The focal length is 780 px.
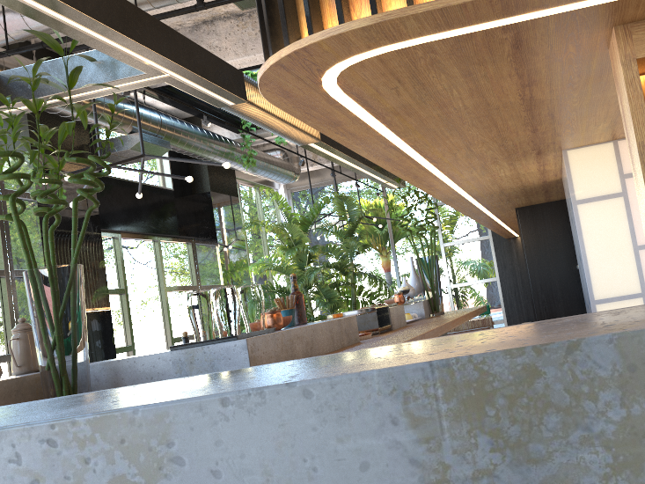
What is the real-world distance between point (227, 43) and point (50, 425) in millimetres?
7948

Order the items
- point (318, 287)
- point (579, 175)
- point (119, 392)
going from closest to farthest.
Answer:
point (119, 392) → point (579, 175) → point (318, 287)

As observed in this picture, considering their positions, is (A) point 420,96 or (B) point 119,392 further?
(A) point 420,96

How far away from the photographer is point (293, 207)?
630 inches

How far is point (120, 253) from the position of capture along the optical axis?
32.9 feet

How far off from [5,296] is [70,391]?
218 inches

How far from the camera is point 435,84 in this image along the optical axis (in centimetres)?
290

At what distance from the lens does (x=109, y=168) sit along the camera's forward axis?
9.76 feet

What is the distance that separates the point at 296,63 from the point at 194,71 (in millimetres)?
992

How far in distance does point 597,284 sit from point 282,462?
4529 millimetres

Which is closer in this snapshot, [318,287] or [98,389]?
[98,389]

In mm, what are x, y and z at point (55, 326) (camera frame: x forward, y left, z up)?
(2909, 929, -296)

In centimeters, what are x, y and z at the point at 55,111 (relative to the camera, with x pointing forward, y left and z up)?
(768, 248, 123)

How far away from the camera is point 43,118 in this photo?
8.35 m

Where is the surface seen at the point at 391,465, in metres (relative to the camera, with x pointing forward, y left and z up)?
(0.63, -0.06, -0.18)

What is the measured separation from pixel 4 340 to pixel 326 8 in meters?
6.56

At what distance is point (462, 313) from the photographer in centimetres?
616

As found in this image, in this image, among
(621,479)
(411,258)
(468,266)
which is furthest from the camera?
(468,266)

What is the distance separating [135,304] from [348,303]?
351 cm

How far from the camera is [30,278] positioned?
2929 mm

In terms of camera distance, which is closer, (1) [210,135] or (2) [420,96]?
(2) [420,96]

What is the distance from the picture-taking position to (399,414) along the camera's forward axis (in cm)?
63

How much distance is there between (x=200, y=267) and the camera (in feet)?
39.0
